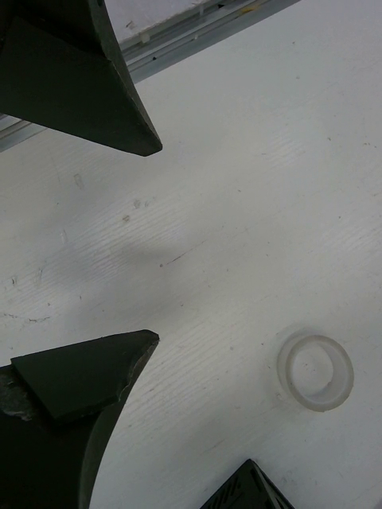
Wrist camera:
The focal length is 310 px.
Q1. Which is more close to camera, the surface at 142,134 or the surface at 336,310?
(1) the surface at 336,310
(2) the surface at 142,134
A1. (2)

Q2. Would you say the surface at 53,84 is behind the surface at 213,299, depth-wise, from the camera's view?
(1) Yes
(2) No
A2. (2)

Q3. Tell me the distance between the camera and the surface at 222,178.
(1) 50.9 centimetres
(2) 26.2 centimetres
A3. (2)

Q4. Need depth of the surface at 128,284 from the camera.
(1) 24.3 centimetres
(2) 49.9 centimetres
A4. (1)

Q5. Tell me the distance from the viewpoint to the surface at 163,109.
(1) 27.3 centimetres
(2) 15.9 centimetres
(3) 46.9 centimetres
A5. (1)

